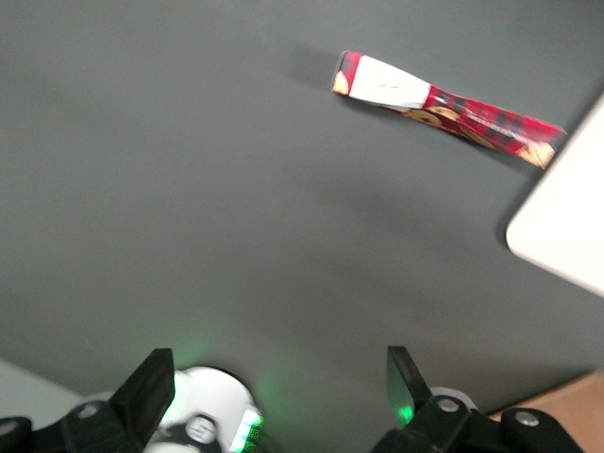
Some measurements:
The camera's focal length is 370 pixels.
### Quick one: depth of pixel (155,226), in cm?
56.4 cm

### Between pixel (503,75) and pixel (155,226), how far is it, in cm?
51.2 cm

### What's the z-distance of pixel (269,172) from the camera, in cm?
50.4 cm

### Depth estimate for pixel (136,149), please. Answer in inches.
20.4 in

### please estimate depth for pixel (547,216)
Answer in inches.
18.6 in

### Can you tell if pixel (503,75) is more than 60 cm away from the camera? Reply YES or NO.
NO

